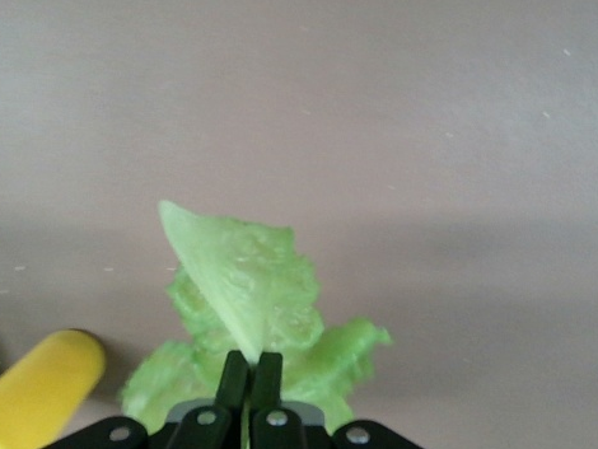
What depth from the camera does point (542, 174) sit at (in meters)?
0.36

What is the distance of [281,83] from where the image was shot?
333mm

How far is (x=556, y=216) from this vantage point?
364 millimetres

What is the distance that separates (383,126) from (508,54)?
0.10m

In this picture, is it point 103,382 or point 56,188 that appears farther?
point 103,382

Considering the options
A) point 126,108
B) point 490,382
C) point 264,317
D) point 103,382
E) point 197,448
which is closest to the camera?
point 197,448

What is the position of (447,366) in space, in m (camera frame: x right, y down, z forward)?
(0.111, 0.106, 0.374)

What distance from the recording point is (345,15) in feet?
1.08

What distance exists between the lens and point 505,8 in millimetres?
338

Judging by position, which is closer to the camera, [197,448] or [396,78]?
[197,448]

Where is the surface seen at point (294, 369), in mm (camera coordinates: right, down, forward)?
(-2, 46, 159)

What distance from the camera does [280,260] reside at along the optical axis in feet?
0.54

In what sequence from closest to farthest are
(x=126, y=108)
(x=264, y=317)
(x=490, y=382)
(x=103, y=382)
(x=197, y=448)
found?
(x=197, y=448)
(x=264, y=317)
(x=126, y=108)
(x=103, y=382)
(x=490, y=382)

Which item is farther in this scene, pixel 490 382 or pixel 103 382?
pixel 490 382

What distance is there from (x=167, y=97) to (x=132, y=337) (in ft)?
0.56

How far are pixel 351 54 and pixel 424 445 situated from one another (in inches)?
11.63

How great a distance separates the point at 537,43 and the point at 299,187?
0.20m

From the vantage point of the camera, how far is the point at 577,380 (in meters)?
0.39

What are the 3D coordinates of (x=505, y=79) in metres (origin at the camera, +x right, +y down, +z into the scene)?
(0.146, -0.103, 0.345)

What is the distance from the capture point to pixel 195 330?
169 mm

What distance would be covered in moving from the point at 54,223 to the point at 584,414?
0.42 meters

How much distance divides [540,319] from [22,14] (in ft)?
1.39

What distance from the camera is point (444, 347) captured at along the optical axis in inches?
14.64
